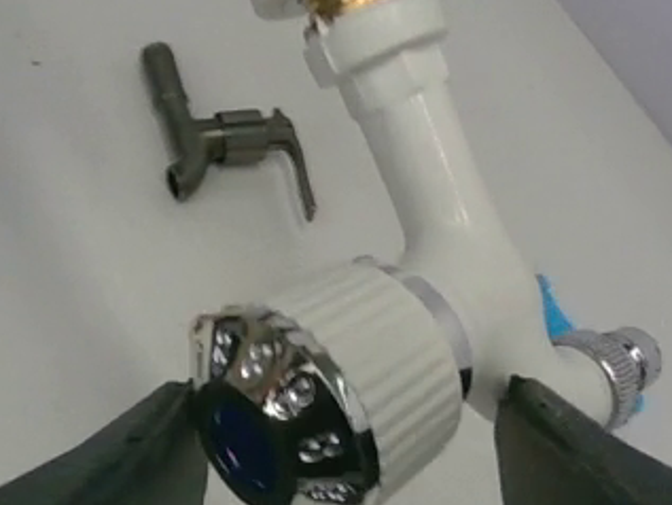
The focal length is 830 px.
**the depth at the point at (395, 336) (cm)? A rough figure will do.**
13 cm.

**Which would the camera see as farther away: the point at (191, 37) or the point at (138, 501)?**
The point at (191, 37).

**Estimate how far the point at (138, 501) lies from the point at (395, 336) in the physical scene. [cm] A rough figure will do.**
5 cm.

**Which sits further from the lens, the point at (397, 5) or the point at (11, 192)?**
The point at (11, 192).

**Is the point at (533, 385) more remote from the camera than the point at (435, 469)? True or false?**
False.

